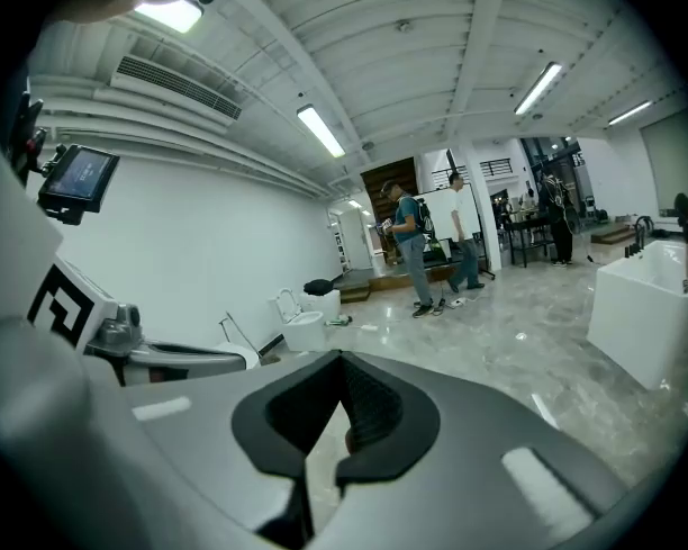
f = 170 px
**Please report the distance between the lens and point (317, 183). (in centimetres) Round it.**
The depth is 313 centimetres.

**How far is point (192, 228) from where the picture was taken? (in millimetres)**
Roughly 1380 millimetres.

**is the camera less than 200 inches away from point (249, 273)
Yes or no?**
yes

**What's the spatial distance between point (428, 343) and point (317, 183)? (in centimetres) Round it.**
Around 325 centimetres, point to point.

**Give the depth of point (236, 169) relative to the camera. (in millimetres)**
Its depth is about 1864 millimetres.

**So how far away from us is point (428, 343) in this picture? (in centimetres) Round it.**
Roughly 131 centimetres.

